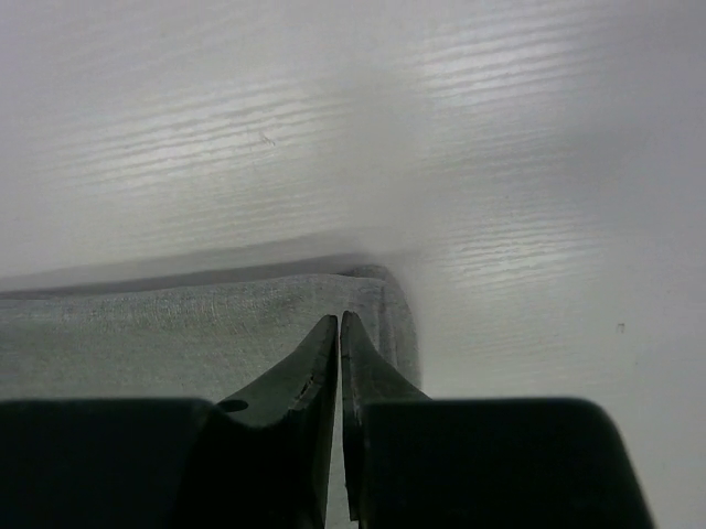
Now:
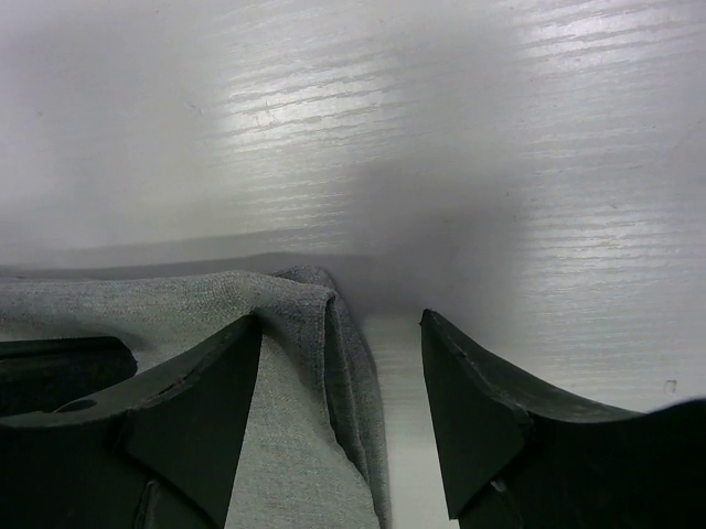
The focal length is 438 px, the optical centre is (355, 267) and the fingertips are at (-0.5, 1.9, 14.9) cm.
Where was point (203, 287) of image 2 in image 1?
[270, 287]
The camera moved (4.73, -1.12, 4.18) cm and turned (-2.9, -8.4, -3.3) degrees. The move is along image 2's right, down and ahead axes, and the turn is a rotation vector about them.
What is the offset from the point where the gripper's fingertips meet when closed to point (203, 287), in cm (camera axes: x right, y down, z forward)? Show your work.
In image 1: (270, 287)
Lens distortion: small
With the camera's turn undone = (270, 287) rotated by (2.9, 8.4, 3.3) degrees = (335, 262)
Shift in x = 335 - 203 = 132 px
Pixels from centre = 335 - 355 = -20 px
Depth = (focal length * move right - pixels from centre * move ahead) / shift = (438 * 4.73 - (-20) * 4.18) / 132 = (2071.74 - (-83.6)) / 132 = 2155.34 / 132 = 16.3 cm
Right of the camera = (x - centre x) * depth / focal length = (203 - 355) * 16.3 / 438 = -5.7 cm
Down from the camera = (y - centre y) * depth / focal length = (287 - 267) * 16.3 / 438 = 0.7 cm
From the fingertips = (right, down, depth) - fingertips = (-5.7, 0.7, 16.3) - (-0.5, 1.9, 14.9) = (-5.2, -1.2, 1.4) cm
Between the fingers? no
